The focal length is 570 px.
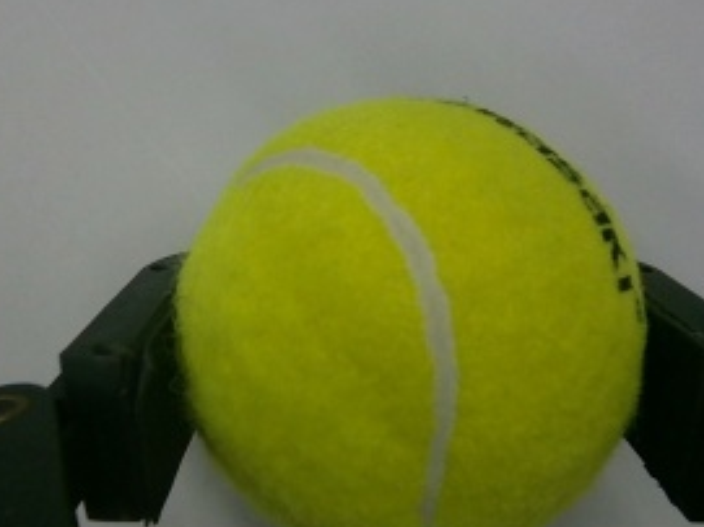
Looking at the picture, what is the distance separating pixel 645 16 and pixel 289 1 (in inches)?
3.47

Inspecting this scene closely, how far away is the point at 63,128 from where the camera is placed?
132mm

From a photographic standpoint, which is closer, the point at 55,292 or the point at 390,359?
the point at 390,359

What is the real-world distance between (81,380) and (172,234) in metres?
0.064

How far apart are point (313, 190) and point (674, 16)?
12.5 centimetres

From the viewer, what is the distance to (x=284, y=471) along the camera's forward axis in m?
0.062

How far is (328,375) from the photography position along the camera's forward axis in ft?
0.191

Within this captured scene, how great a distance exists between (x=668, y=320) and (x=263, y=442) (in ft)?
0.183

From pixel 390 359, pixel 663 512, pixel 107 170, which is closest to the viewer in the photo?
pixel 390 359

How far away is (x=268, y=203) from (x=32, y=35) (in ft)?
0.377

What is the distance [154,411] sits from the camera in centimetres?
7.1

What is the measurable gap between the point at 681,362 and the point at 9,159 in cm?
14.1

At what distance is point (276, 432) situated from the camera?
6.1 centimetres

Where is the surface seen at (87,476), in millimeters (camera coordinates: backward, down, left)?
(-67, 25, 32)

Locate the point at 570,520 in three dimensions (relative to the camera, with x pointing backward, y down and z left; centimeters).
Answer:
(-10.9, 4.9, -4.2)

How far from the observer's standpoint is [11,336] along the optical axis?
4.73 inches

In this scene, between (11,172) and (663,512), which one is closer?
(663,512)

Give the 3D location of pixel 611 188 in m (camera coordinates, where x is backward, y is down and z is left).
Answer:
(-0.126, -0.017, -0.058)

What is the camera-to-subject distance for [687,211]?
0.125 m

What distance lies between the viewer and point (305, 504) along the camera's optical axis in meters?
0.063

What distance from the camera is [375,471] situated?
0.191 ft

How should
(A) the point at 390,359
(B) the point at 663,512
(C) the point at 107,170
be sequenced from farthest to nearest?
1. (C) the point at 107,170
2. (B) the point at 663,512
3. (A) the point at 390,359
